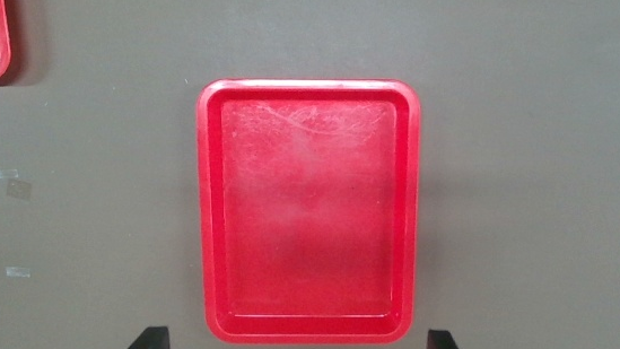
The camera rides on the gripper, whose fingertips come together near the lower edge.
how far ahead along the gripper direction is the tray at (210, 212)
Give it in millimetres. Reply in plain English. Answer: The fingertips would draw even with the tray at (210, 212) after a forward move of 376 mm.
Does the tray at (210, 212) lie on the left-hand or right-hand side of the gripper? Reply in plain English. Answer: Horizontally, the tray at (210, 212) is offset from the gripper to the left.
